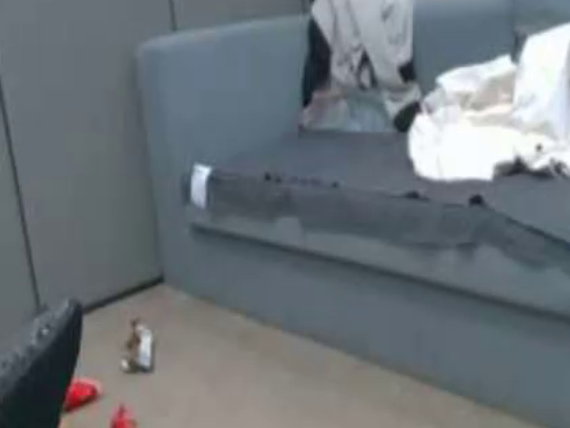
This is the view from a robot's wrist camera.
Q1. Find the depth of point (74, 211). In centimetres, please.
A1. Approximately 195.2 centimetres.

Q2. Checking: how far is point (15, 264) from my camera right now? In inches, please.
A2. Maybe 73.1 inches.

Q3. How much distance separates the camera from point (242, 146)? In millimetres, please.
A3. It's 2038 millimetres away.

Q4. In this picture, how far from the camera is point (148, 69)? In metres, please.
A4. Its depth is about 1.926 metres.

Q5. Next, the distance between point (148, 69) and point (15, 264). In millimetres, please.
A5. Close to 549 millimetres.

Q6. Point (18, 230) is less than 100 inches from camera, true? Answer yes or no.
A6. yes

